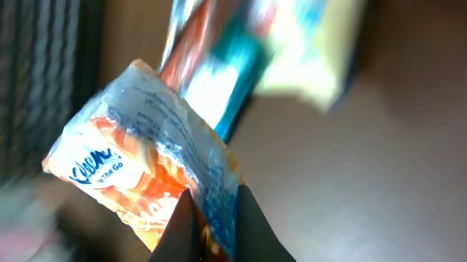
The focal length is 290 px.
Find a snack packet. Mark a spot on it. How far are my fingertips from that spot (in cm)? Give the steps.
Where the fingertips would meet: pixel (208, 214), depth ~ 9.5 cm
Snack packet: pixel (138, 150), depth ~ 7.9 cm
Ahead = object depth - fingertip depth = 7.9 - 9.5 = -1.6 cm
Right of the fingertips ~ -1.9 cm
Down from the fingertips ~ -2.3 cm
Distance = sqrt(ahead**2 + right**2 + down**2) = sqrt((-1.6)**2 + (-1.9)**2 + (-2.3)**2) = 3.4 cm
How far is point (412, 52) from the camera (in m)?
0.202
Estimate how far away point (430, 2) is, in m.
0.197
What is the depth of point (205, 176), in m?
0.081
